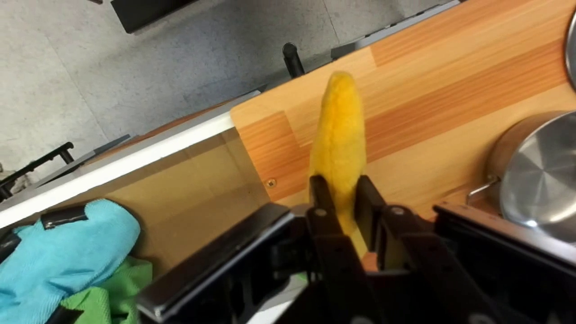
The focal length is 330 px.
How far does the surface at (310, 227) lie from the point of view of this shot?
around 0.120 metres

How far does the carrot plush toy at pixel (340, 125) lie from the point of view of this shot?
around 0.166 metres

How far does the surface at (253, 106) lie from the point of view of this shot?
around 0.234 metres

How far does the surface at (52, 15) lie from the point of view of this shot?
around 0.746 metres

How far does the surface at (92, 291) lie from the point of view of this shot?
around 0.292 metres

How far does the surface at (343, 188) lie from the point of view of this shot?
around 0.155 metres

